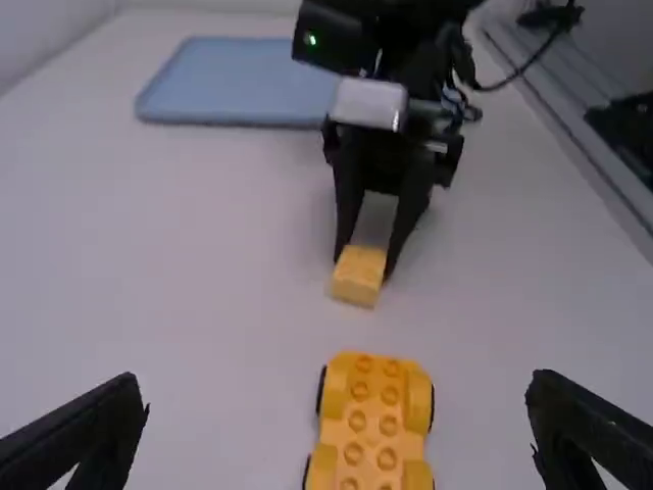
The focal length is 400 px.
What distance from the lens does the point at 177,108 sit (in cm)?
46.7

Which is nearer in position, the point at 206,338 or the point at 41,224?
the point at 206,338

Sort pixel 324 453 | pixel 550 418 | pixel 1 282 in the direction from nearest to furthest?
pixel 550 418
pixel 324 453
pixel 1 282

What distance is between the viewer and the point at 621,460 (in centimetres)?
6.5

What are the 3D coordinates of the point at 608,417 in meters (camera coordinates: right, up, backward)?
(0.048, -0.029, -0.069)

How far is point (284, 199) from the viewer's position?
1.192 ft

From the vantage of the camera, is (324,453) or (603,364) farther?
(603,364)

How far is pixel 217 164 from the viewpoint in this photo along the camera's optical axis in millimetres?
398

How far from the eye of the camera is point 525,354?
0.26 metres

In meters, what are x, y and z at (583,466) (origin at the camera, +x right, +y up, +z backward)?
(0.050, -0.044, -0.080)

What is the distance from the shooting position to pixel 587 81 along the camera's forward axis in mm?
525

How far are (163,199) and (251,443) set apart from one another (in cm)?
23.4

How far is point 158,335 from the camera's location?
0.840 feet

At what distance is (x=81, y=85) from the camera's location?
1.688ft

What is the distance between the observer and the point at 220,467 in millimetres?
202

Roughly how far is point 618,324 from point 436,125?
192mm

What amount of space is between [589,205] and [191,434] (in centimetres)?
39.2

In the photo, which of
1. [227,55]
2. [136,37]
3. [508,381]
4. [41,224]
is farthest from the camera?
[136,37]

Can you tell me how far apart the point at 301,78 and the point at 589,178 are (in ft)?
1.24

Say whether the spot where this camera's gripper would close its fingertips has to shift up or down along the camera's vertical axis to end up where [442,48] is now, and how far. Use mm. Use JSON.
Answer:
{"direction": "up", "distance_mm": 177}

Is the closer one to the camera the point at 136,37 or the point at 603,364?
the point at 603,364

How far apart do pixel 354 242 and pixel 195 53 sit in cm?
45.7

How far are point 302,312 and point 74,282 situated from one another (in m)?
0.17

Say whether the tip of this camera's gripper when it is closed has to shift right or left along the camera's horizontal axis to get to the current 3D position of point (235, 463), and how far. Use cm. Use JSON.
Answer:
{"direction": "left", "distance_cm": 5.2}

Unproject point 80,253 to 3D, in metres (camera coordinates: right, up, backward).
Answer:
(-0.196, -0.004, -0.304)

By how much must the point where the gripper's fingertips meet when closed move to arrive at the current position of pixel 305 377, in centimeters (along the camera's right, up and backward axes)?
(-1.8, -4.3, -14.5)

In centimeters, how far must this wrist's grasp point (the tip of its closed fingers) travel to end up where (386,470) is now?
11.3
